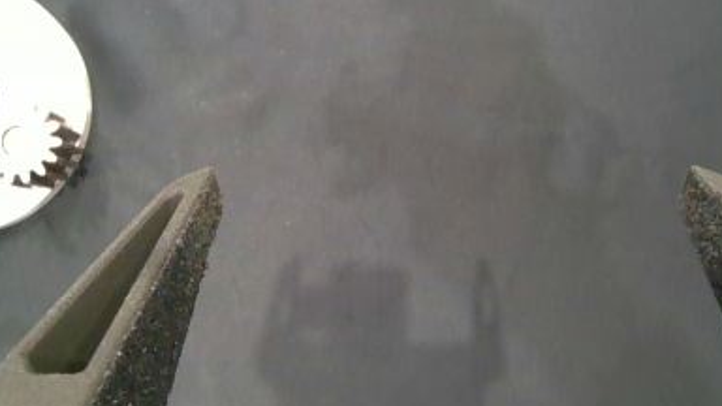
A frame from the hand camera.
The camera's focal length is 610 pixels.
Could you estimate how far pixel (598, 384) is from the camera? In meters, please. 0.324 m.
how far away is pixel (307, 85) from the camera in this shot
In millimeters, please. 338 mm.
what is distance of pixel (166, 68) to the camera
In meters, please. 0.338 m.
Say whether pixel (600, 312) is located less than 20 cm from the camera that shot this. No.
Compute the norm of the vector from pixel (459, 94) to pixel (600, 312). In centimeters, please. 14.4 cm.
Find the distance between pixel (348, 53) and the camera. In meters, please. 0.340 m.
